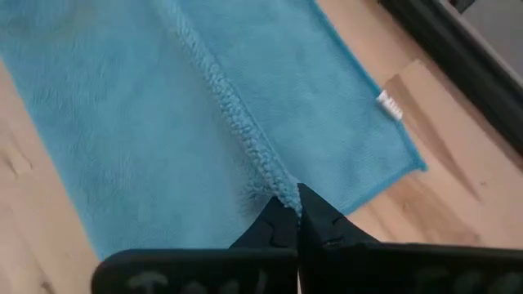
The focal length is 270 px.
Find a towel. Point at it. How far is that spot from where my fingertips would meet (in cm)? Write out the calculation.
Where the fingertips would meet: at (287, 193), depth ≈ 10.9 cm
Towel: at (200, 103), depth ≈ 17.6 cm
Forward = object depth - fingertip depth = 17.6 - 10.9 = 6.7 cm
Right of the fingertips ≈ -5.1 cm
Down from the fingertips ≈ -4.8 cm
Distance = √(forward² + right² + down²) = √(6.7² + (-5.1)² + (-4.8)²) = 9.7 cm
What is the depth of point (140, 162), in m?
0.170
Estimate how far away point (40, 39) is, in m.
0.181
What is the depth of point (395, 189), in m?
0.179
